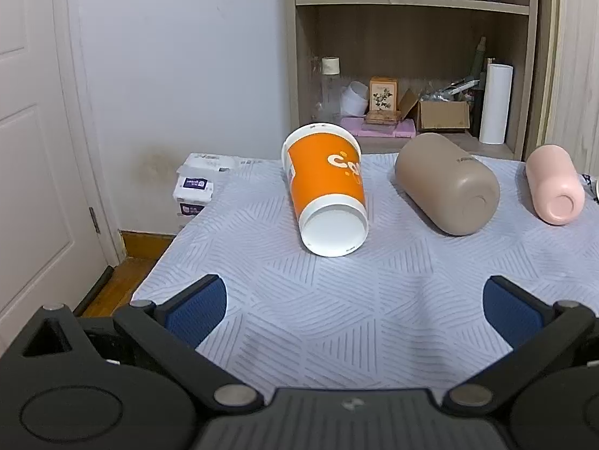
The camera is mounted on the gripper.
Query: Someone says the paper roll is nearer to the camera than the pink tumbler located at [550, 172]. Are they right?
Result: no
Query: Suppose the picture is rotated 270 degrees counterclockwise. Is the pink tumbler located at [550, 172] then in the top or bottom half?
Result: bottom
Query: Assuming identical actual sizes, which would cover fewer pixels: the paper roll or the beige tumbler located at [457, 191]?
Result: the paper roll
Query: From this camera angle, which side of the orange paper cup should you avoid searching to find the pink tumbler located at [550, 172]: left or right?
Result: left
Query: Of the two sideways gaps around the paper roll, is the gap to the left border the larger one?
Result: yes
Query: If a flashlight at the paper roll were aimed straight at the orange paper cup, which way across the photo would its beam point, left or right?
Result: left
